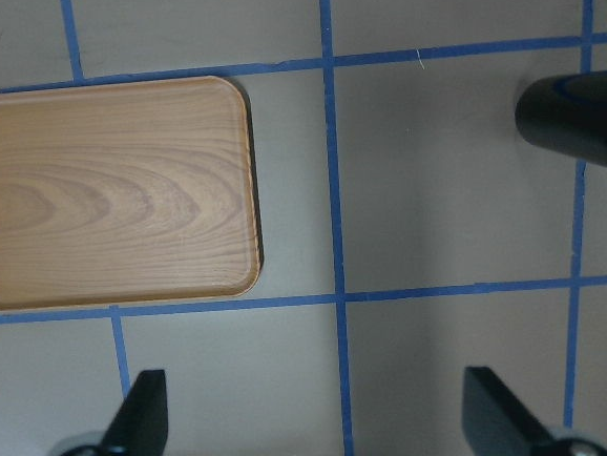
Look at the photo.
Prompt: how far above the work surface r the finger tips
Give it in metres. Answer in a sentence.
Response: I'd estimate 0.334 meters.

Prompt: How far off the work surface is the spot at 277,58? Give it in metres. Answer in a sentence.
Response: Its height is 0.000 meters.

